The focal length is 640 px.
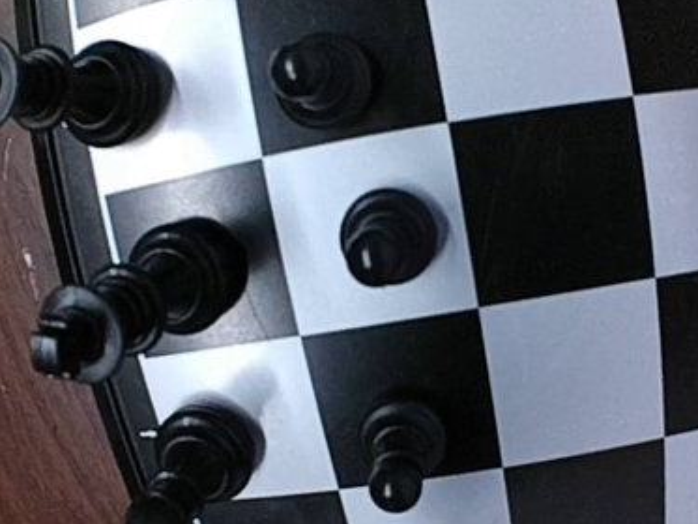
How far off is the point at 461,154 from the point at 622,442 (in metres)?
0.061

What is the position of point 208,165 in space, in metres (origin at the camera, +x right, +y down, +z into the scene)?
(-0.024, -0.017, 0.108)

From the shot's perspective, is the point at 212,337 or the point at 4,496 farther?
the point at 4,496

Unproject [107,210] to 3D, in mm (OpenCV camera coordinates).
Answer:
(-45, -10, 112)

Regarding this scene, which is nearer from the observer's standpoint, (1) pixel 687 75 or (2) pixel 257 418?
(1) pixel 687 75

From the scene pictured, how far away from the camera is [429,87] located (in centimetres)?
10.0

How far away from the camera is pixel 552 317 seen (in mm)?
104

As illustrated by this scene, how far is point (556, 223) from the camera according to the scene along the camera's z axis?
101 mm

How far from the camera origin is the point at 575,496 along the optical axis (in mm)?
110

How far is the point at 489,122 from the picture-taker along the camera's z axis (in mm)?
100

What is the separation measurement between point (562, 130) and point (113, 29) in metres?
0.081

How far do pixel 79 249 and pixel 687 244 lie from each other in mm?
111

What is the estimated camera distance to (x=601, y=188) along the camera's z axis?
3.90 inches

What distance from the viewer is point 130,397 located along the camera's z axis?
11.9 cm

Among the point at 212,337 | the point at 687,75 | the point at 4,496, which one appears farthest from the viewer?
the point at 4,496

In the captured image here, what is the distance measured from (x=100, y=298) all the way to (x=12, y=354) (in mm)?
86

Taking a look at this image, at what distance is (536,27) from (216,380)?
84mm

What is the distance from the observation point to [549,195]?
0.330 ft

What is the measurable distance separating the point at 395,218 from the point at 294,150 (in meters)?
0.022

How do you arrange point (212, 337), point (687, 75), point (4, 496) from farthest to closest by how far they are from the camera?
point (4, 496) → point (212, 337) → point (687, 75)

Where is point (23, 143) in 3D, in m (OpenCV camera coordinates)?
(-0.074, -0.027, 0.130)

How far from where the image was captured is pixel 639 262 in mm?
100
